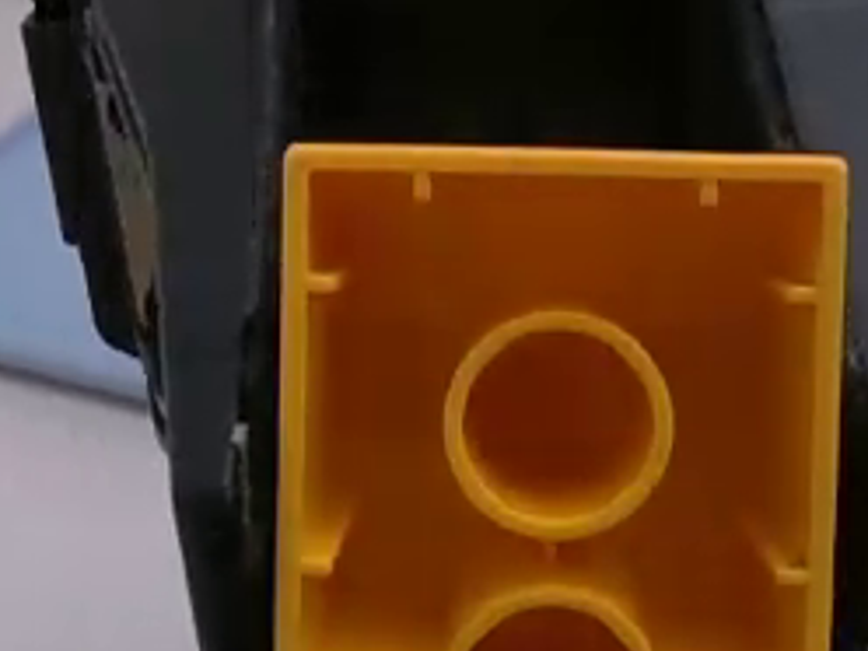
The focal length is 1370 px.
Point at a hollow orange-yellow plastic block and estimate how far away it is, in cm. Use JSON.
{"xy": [565, 362], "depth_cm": 7.9}
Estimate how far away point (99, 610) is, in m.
0.437
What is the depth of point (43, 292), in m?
0.597
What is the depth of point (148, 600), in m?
0.447
